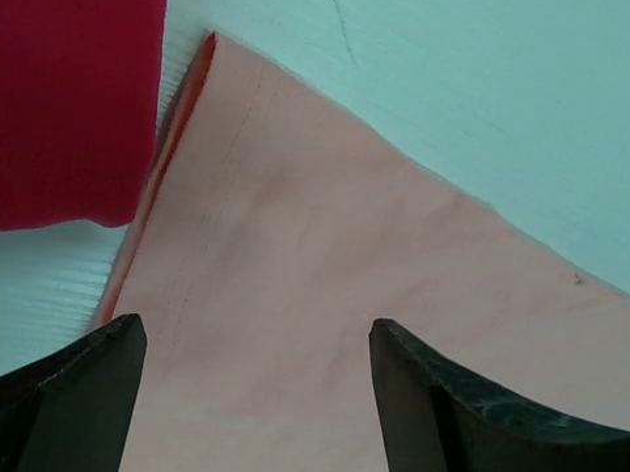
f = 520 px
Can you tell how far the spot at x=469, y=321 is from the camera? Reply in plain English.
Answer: The estimated depth of the spot at x=469, y=321 from the camera is 26.6 cm.
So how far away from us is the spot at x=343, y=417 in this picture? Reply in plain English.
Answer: Judging by eye, the spot at x=343, y=417 is 24.8 cm from the camera.
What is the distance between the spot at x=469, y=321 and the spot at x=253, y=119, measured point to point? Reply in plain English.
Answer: A straight line from the spot at x=469, y=321 to the spot at x=253, y=119 would be 15.5 cm long.
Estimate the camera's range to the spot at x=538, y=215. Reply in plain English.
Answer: The camera sees the spot at x=538, y=215 at a depth of 26.2 cm.
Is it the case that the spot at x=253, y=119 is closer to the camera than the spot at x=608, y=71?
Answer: Yes.
